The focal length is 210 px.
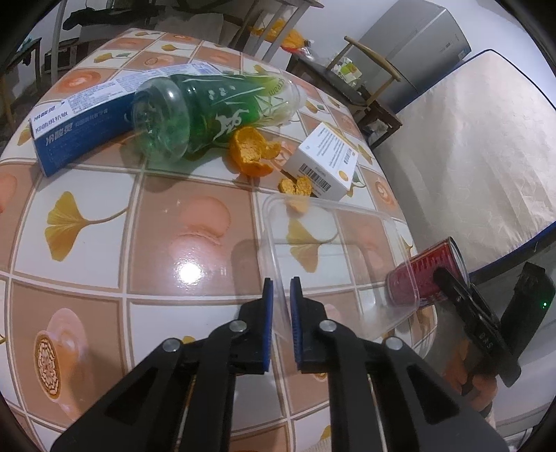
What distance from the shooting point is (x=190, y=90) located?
0.360 ft

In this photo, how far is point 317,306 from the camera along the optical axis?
95 millimetres

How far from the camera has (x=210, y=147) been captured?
0.184m

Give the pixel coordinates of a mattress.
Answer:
[469, 156]

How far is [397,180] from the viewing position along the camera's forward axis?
57.35 inches

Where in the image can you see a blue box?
[80, 118]

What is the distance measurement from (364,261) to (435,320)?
212mm

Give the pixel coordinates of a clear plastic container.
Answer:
(330, 257)

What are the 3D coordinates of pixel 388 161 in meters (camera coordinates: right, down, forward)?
(0.919, -0.601, 1.530)

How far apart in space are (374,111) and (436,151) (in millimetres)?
586

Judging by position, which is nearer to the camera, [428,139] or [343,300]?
[343,300]

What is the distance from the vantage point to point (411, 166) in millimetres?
1352

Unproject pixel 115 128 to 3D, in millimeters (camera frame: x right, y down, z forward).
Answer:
(-136, -88, 123)

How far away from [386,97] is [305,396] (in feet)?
6.878

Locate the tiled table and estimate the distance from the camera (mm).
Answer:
(195,243), 140 mm

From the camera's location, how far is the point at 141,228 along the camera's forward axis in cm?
12.3

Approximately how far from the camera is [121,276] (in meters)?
0.103

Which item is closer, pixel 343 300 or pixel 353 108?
pixel 343 300

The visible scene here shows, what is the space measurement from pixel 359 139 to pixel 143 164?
39.9 cm

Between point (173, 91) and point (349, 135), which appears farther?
point (349, 135)

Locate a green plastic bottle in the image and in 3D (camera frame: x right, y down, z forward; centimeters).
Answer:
[209,111], at (-4.8, -8.5, 12.5)

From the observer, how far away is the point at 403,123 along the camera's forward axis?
55.32 inches
